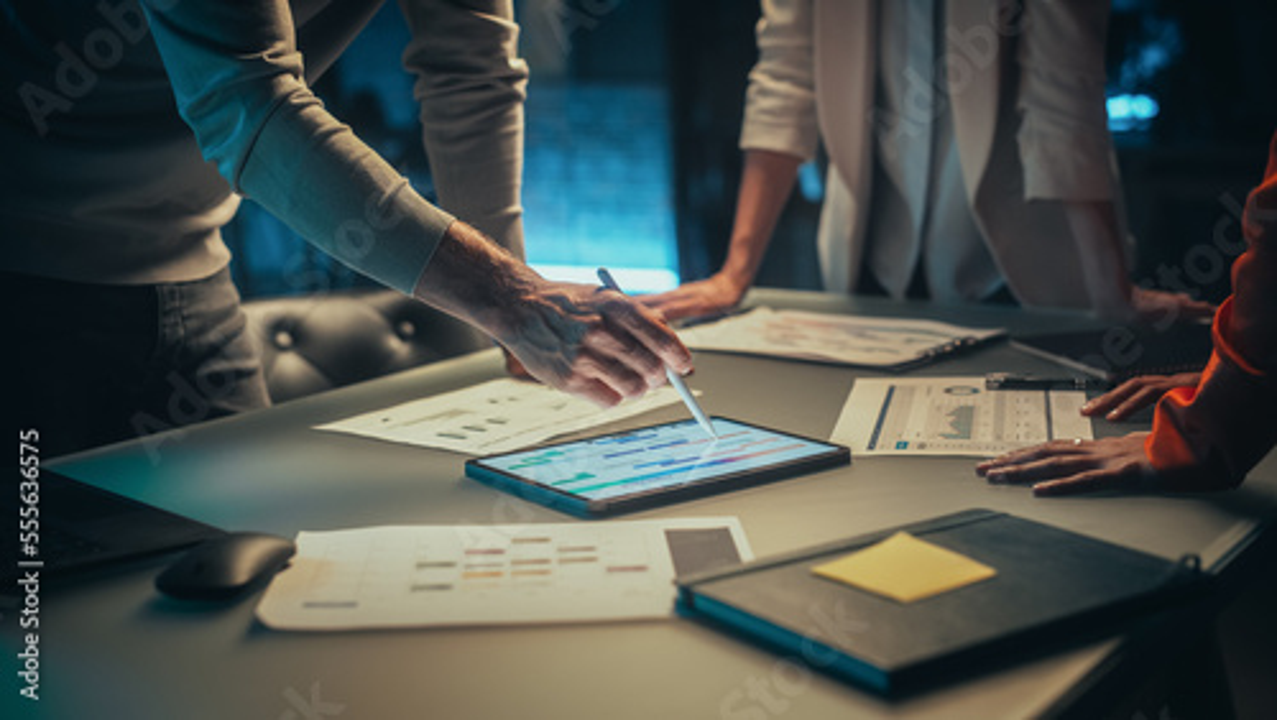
Input: Tell me the distance between the document with chart at [494, 575] and the spot at pixel [356, 248].
Output: roughly 282 millimeters
Input: How far is it from the white stylus pen at [667, 371] over to the black notebook at [951, 619]?
Output: Straight line: 349 millimeters.
Input: Give me the depth of the document with chart at [494, 575].
Output: Approximately 901 millimeters.
Input: Quick one: depth of the white stylus pen?
Output: The white stylus pen sits about 1104 millimeters away.
Input: If you stretched a string from the yellow sticky note at [905, 568] straight to the tablet computer at [655, 465], how long would it be?
Output: Straight line: 245 millimeters.
Input: Any idea how far the spot at pixel [545, 501] is from the spot at pixel [134, 228]?
Output: I'd say 498 millimeters.
